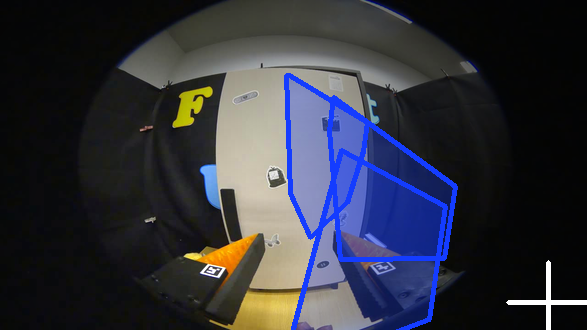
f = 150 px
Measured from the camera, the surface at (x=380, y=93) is 33.7 inches away.
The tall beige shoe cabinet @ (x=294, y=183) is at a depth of 12.9 inches.
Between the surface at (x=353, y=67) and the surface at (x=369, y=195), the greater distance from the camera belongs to the surface at (x=353, y=67).
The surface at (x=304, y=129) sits 12.7 inches from the camera.
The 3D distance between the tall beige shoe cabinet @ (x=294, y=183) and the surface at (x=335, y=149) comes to 5.1 inches.
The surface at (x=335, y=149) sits 13.2 inches from the camera.
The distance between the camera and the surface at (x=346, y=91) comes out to 12.9 inches.
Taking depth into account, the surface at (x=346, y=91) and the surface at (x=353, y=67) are 37.5 inches apart.
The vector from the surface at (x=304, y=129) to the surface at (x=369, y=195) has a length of 9.9 inches.
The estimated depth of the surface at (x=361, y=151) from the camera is 13.5 inches.
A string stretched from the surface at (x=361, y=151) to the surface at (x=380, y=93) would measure 36.6 inches.
